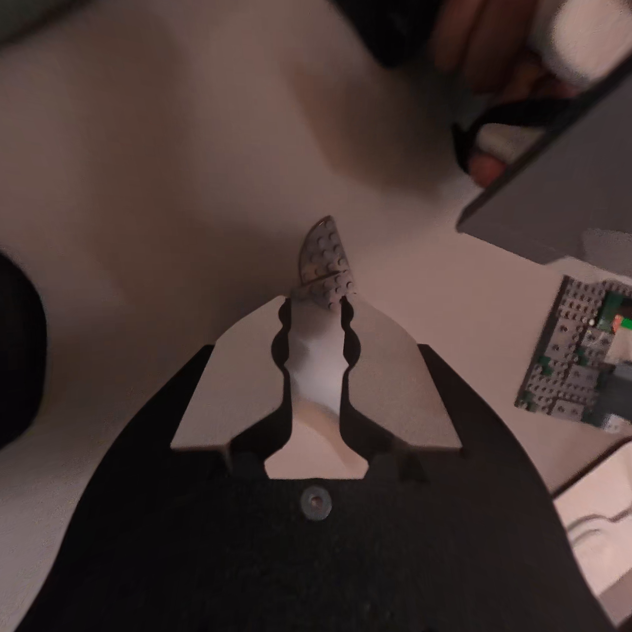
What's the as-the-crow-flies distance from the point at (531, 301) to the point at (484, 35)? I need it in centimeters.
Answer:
About 17.5 cm.
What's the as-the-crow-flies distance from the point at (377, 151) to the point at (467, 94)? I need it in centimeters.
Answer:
About 7.1 cm.
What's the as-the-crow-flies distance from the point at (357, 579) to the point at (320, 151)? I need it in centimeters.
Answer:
About 18.2 cm.
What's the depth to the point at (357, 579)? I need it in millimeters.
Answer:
Looks like 41 mm.
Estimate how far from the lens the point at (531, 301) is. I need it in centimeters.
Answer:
Close to 20.9 cm.
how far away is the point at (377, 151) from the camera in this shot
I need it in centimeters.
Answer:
Roughly 16.5 cm from the viewpoint.
